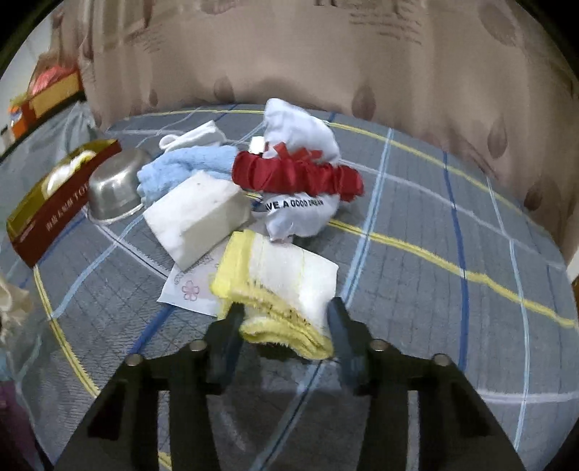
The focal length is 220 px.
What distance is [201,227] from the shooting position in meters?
0.14

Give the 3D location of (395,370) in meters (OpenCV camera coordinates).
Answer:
(0.037, 0.042, 0.061)

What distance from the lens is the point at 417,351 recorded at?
0.12 m

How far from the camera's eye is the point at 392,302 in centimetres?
14.1

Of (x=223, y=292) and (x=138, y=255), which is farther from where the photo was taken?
(x=138, y=255)

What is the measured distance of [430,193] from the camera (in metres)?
0.23

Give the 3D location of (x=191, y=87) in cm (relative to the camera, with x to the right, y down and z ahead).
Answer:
(-23.0, -37.7, 39.5)

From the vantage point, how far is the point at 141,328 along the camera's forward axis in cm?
12.0

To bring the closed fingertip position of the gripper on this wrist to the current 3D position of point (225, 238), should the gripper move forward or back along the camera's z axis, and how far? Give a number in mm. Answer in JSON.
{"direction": "forward", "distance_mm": 24}

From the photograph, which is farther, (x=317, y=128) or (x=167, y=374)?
(x=317, y=128)

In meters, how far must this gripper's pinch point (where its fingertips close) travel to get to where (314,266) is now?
0.03

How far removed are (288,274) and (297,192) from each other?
0.05m

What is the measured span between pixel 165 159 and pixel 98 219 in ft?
0.37

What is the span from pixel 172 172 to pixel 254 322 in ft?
0.55

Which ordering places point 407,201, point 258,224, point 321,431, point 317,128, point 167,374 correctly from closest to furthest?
1. point 167,374
2. point 321,431
3. point 317,128
4. point 258,224
5. point 407,201

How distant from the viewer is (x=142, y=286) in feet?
0.46

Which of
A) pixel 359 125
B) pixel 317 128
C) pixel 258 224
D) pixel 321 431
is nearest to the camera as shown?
pixel 321 431

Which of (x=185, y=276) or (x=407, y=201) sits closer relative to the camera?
(x=185, y=276)

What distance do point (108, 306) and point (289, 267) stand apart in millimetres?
144

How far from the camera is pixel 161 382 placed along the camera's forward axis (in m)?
0.06

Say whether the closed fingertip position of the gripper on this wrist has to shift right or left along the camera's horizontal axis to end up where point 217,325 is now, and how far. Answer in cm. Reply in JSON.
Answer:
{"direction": "left", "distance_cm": 3.2}

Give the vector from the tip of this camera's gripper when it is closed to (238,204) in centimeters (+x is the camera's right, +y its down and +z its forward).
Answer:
(-3.5, -6.5, 2.0)

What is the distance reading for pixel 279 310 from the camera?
4.08 inches

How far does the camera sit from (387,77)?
258 millimetres

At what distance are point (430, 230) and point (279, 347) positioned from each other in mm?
178

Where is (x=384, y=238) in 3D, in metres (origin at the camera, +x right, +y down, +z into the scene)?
(0.083, -0.006, 0.180)

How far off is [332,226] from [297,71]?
0.32 meters
